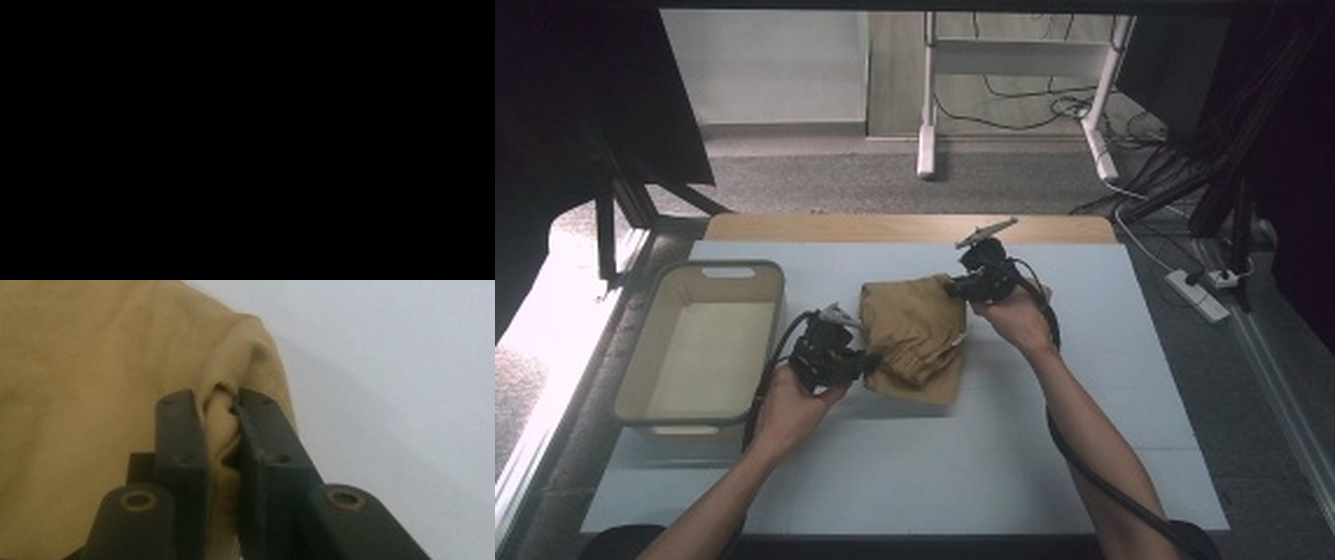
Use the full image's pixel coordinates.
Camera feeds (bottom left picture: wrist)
I want the depth gap: how far behind the tan cloth at [226, 408] is the point at [17, 531]? [millimetres] Tell me briefly. Answer: Close to 27 mm.
How much extra depth does the point at [291, 329] have over the point at [378, 521]? [millimetres] Tell me briefly. Answer: Close to 126 mm.
Which lies at the greater depth: the point at [247, 379] or the point at [442, 350]? Tell me briefly. Answer: The point at [442, 350] lies farther out.
From where the camera stands, is the point at [224, 542] or the point at [343, 291] closer? Tell me briefly. Answer: I'd say the point at [224, 542].
Q: distance between the point at [343, 291] and the tan cloth at [226, 408]? [millimetres] Tell me briefly. Answer: Roughly 127 mm.
What distance is there between the point at [291, 329] and the point at [247, 379]? [millimetres] Tell me briefly. Answer: I get 89 mm.
What's the as-the-crow-flies distance from the point at [378, 521] to the point at [17, 531]? [millimetres] Tell me briefly. Answer: Estimated: 104 mm.
